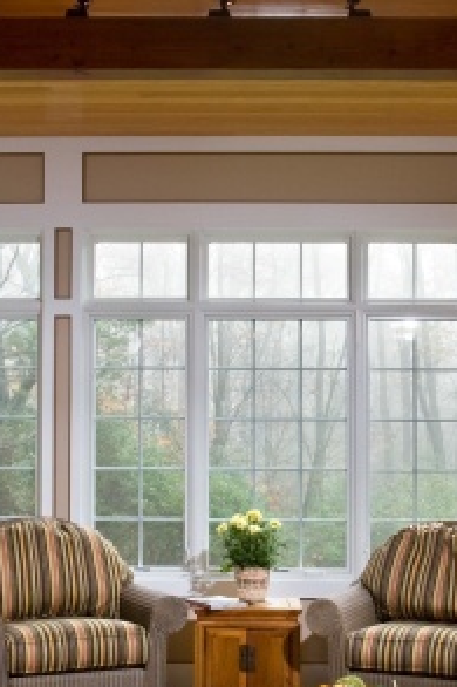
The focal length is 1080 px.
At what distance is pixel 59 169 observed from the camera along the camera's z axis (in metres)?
6.07

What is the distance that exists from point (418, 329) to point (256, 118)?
1.47 metres

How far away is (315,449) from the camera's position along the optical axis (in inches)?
236

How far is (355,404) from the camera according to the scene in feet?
19.7

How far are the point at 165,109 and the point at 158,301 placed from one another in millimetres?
1050

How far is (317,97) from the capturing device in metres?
5.58

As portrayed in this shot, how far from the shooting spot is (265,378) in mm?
6055

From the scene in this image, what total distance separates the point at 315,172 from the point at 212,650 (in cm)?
266

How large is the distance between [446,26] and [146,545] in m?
3.11

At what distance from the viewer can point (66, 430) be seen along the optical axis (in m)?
5.95

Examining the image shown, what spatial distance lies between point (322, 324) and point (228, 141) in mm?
1138

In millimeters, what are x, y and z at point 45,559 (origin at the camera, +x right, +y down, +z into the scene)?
(-860, 1016, 5039)

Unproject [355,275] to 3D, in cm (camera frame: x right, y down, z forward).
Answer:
(71, -38, 607)

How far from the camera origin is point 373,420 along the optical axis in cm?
600

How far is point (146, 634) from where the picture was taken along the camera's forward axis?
4.75m

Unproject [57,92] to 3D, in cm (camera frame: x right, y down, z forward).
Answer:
(-84, -124, 545)

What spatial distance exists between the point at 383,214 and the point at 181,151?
3.84ft

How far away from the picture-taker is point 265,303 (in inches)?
238
